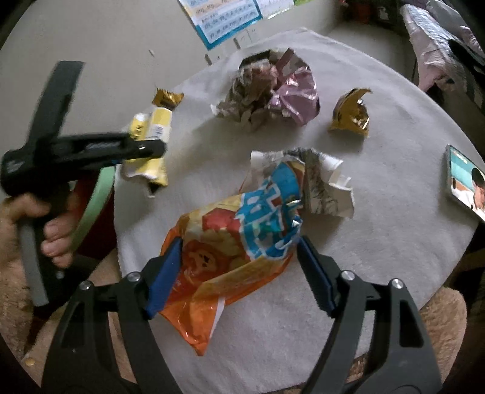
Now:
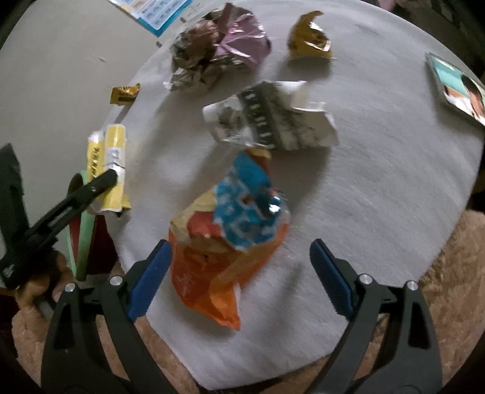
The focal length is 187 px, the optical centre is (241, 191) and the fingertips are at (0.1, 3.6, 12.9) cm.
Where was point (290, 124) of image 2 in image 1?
[320, 192]
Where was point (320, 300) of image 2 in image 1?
[301, 337]
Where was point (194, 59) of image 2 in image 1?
[250, 98]
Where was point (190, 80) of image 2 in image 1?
[237, 114]
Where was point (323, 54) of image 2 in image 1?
[361, 131]
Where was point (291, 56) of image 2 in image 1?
[333, 125]
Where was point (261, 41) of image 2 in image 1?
[312, 103]
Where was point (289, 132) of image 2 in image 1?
[317, 199]
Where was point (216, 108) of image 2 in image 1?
[263, 159]
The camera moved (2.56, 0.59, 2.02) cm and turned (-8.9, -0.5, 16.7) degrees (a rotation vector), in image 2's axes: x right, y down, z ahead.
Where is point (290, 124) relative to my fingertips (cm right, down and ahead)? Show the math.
In image 1: (320, 192)
Lens distortion: too large to triangulate
Depth by eye ~ 11.0 cm
Right of the camera ~ 3.1 cm
Down from the camera ~ -4.2 cm
From the fingertips = (right, down, depth) - fingertips = (3.1, -4.2, 11.0) - (0.1, 3.6, 12.9) = (3.0, -7.8, -1.9) cm
Is that point where the fingertips would close? no
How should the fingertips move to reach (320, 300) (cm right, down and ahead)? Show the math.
In image 1: (301, 337)
Lens distortion: too large to triangulate
Depth by eye ~ 11.1 cm
Right of the camera ~ 5.8 cm
Down from the camera ~ 8.0 cm
From the fingertips = (right, down, depth) - fingertips = (5.8, 8.0, 11.1) - (0.1, 3.6, 12.9) = (5.7, 4.4, -1.8) cm
Is that point where the fingertips would close? no
